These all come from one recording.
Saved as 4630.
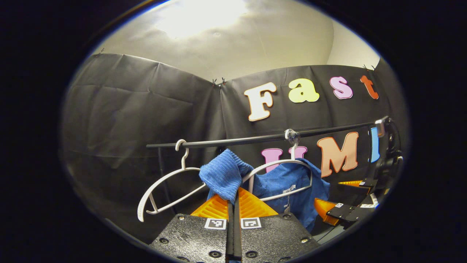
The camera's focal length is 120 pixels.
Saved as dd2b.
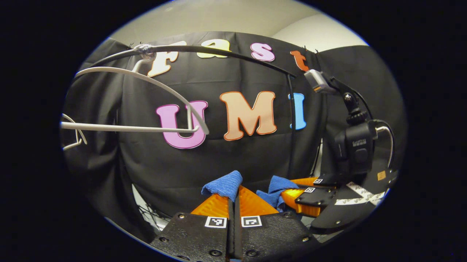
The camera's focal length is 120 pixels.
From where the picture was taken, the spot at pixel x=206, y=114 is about 55.4 cm away.
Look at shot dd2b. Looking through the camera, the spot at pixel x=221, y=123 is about 57.0 cm away.
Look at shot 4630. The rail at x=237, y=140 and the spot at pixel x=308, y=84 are 78.4 cm apart.
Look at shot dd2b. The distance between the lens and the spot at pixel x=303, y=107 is 67.5 cm.
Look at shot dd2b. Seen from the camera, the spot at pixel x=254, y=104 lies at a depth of 59.1 cm.
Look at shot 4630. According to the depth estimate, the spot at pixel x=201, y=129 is 77.1 cm from the camera.
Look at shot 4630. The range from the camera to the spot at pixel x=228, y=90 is 101.7 cm.
